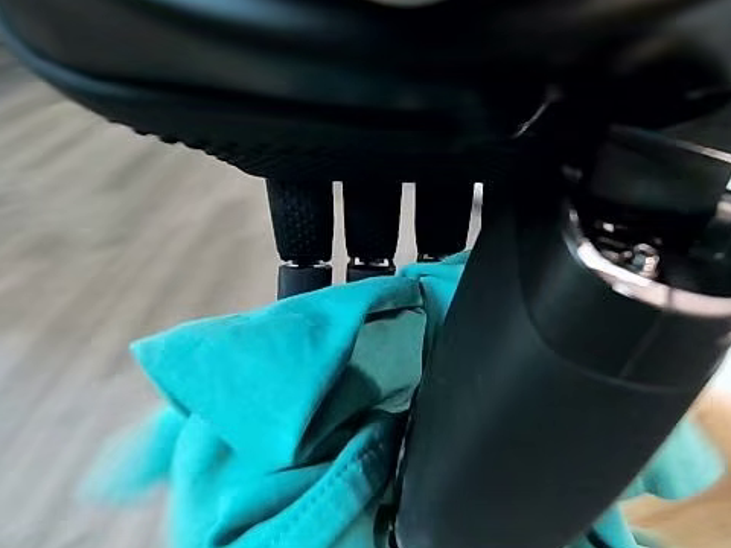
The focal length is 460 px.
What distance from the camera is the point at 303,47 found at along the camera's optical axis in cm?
4.8

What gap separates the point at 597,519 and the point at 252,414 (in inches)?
2.64

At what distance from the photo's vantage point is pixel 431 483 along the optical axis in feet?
0.27

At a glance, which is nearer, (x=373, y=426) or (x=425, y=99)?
(x=425, y=99)

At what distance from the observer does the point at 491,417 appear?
0.225 feet

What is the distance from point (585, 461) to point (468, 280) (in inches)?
1.25

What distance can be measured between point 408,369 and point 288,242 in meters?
0.05

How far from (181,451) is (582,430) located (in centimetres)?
7.9

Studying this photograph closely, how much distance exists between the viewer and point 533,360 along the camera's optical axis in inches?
2.35

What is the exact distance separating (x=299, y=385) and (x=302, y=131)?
0.06 metres

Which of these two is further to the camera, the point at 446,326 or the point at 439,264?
the point at 439,264

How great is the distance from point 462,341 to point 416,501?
36 millimetres

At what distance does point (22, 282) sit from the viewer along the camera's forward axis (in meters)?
0.66

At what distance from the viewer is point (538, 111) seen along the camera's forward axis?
0.177ft

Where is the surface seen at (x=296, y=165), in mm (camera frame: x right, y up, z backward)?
(-11, 18, -76)

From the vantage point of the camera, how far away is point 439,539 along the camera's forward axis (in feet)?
0.29

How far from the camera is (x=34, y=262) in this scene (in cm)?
69.0

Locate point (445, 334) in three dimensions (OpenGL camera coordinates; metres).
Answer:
(0.014, -0.011, -0.081)

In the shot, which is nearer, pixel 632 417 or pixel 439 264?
pixel 632 417

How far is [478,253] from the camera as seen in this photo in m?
0.07

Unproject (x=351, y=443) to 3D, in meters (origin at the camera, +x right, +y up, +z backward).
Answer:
(-0.003, -0.036, -0.100)

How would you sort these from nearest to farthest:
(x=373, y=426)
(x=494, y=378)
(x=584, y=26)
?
(x=584, y=26), (x=494, y=378), (x=373, y=426)

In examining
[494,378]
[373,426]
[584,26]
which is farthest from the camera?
[373,426]
